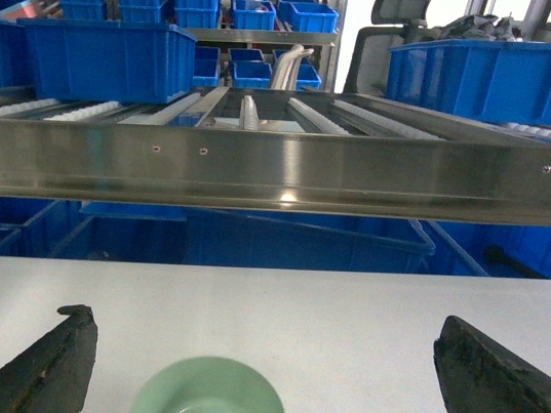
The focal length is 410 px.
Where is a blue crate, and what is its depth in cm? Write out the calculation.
Pixel: (106, 64)
Endpoints: (29, 57), (193, 65)
Apparent size = √((193 - 29)² + (65 - 57)²) = 164 px
True size ≈ 40.6 cm
Depth = focal length × true size / apparent size = 410 × 40.6 / 164 = 101.5 cm
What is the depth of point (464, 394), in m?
0.089
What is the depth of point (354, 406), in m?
0.372
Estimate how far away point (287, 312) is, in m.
0.483
